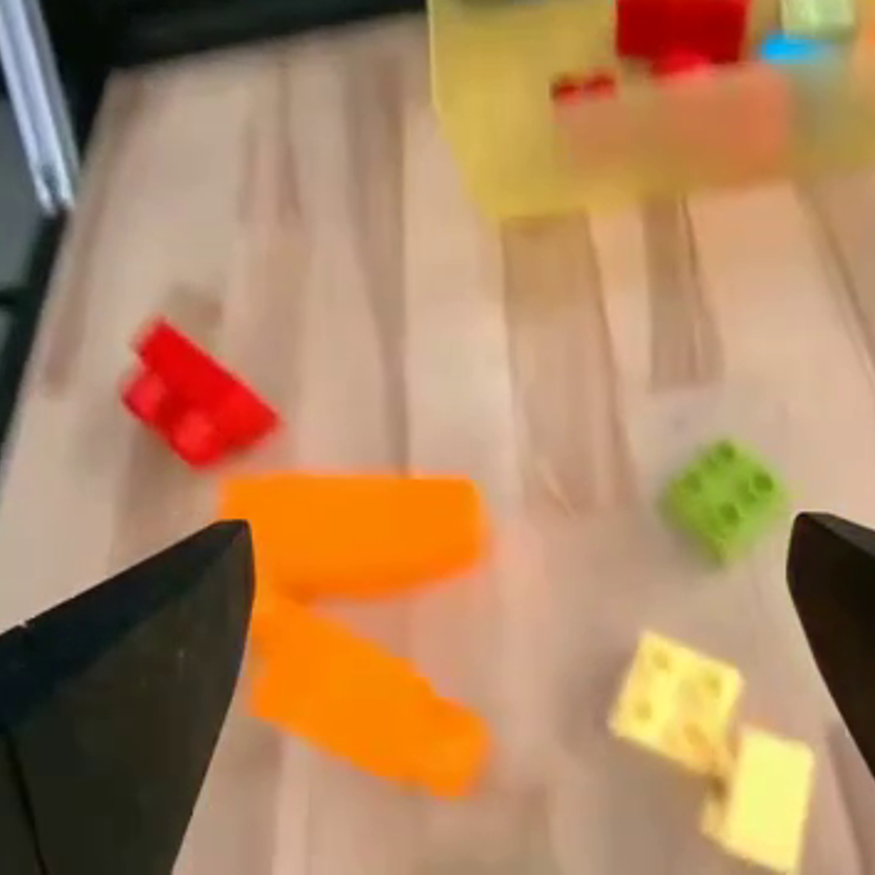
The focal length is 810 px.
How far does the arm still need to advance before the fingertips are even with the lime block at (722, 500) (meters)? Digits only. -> 0.149
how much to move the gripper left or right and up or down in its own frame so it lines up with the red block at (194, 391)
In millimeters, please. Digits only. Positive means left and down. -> [+121, +45]
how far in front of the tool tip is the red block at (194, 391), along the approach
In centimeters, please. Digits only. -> 21.2
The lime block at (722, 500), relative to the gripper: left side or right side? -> right
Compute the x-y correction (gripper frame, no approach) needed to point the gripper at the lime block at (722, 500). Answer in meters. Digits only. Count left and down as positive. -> [-0.075, +0.063]
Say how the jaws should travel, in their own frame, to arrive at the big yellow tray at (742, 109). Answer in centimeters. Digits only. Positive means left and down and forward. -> [-10.1, -6.2, +25.4]
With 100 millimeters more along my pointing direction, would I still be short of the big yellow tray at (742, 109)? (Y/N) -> Y
